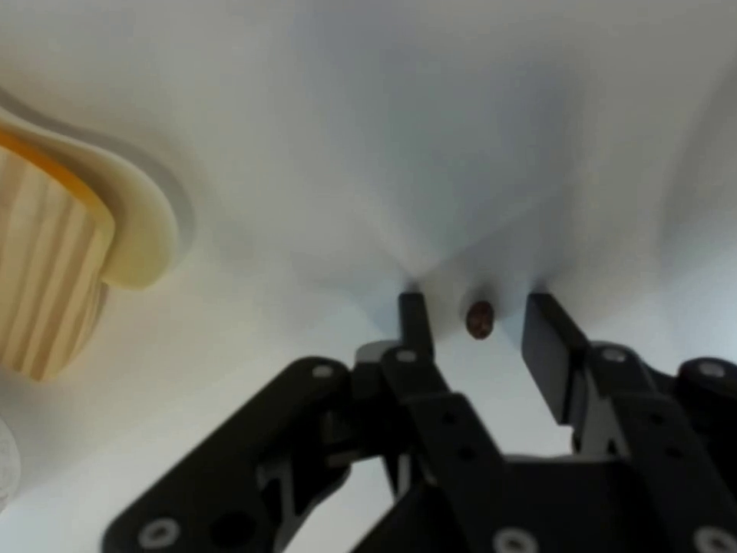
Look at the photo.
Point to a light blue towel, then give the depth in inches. not found
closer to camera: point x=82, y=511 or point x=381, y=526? point x=381, y=526
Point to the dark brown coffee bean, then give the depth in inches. x=480, y=320, 6.6 inches
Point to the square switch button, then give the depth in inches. not in frame
